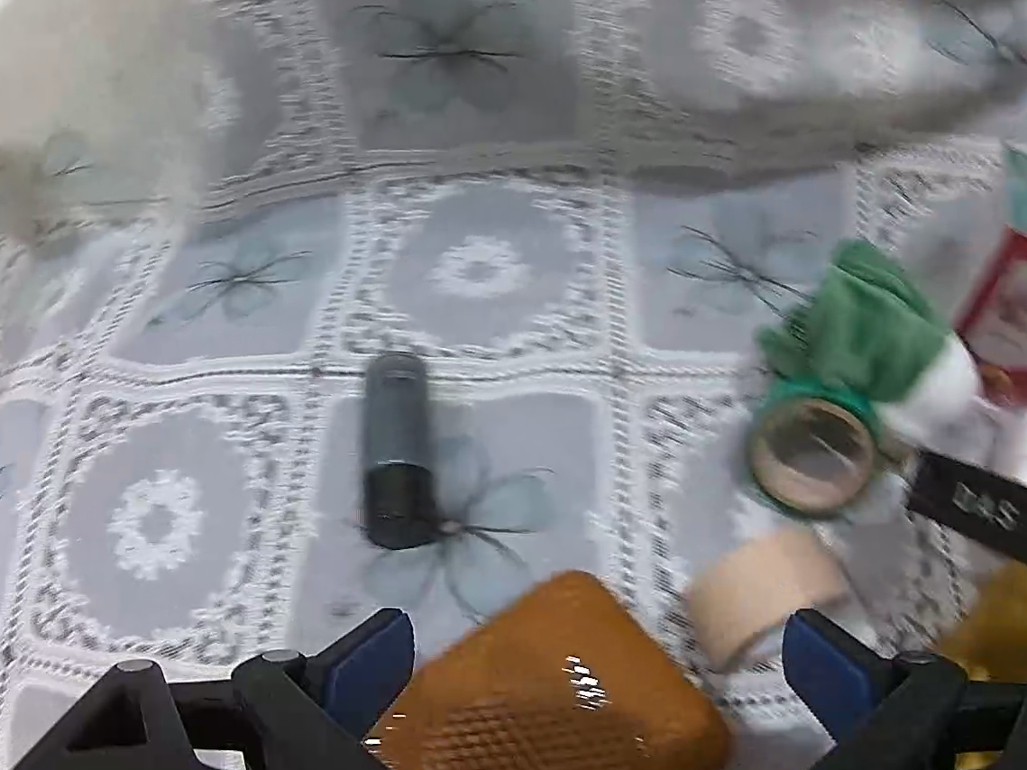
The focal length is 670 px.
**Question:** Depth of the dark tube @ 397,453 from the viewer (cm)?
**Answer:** 22.1 centimeters

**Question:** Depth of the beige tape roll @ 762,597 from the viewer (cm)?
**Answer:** 18.1 centimeters

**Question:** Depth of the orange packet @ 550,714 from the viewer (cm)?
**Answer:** 18.1 centimeters

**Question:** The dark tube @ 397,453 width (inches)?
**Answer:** 1.0 inches

